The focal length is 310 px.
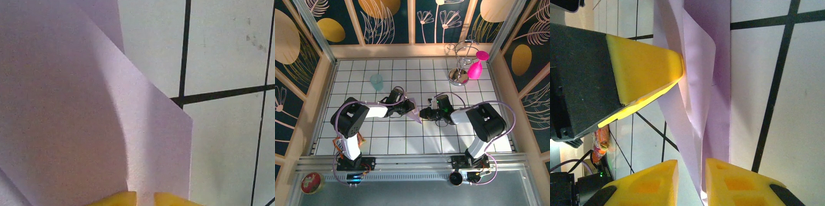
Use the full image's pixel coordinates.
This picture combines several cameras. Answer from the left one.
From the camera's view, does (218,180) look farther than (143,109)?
Yes

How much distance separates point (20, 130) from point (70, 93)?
16 millimetres

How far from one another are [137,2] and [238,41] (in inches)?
3.31

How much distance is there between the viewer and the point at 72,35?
3.28 inches

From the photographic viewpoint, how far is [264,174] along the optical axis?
23.7cm

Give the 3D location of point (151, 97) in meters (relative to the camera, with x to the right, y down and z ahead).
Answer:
(0.005, -0.002, 0.102)

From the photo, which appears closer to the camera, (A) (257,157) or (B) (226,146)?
(B) (226,146)

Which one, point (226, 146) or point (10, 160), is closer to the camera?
point (10, 160)

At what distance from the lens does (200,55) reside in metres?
0.144

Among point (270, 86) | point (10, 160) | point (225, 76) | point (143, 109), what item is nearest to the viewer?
point (10, 160)

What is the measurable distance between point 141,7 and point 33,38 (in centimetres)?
4.8

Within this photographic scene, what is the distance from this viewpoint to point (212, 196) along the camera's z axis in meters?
0.177

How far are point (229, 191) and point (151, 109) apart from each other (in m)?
0.118

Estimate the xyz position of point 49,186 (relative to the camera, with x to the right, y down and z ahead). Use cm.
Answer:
(-2.4, 2.3, 8.4)

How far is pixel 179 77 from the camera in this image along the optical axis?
13.5cm

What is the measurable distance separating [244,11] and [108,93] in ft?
0.381

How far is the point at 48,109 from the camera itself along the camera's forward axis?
3.19 inches

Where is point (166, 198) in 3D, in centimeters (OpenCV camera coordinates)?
(0.8, 2.6, 8.5)

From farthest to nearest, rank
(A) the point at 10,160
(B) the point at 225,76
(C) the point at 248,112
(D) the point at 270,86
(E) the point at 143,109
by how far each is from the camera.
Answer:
(D) the point at 270,86
(C) the point at 248,112
(B) the point at 225,76
(E) the point at 143,109
(A) the point at 10,160

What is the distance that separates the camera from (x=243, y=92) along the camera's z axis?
0.608 ft

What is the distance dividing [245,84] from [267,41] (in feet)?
0.130

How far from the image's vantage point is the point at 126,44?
0.355 ft

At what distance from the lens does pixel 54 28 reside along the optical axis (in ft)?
0.262
